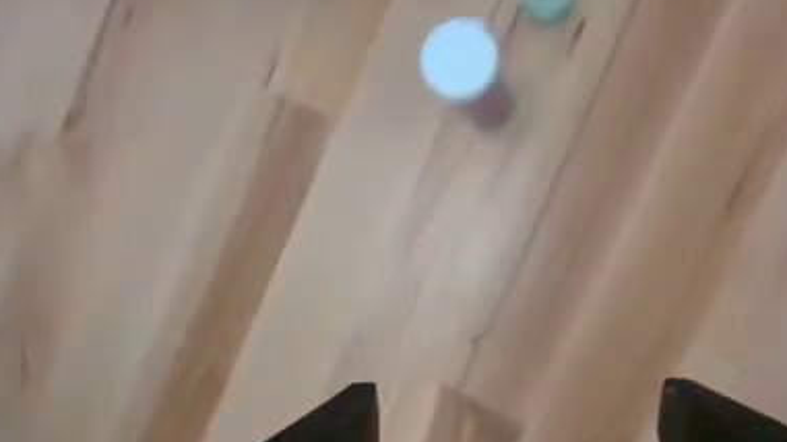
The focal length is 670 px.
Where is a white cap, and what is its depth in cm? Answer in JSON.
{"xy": [461, 58], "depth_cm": 22.1}
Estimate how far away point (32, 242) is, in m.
0.328
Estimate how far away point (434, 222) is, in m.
0.288
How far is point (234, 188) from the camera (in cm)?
30.6
